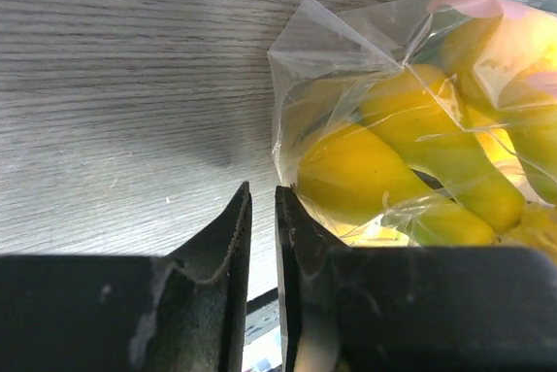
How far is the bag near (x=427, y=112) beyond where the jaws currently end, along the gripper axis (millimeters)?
19 mm
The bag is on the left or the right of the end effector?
Right
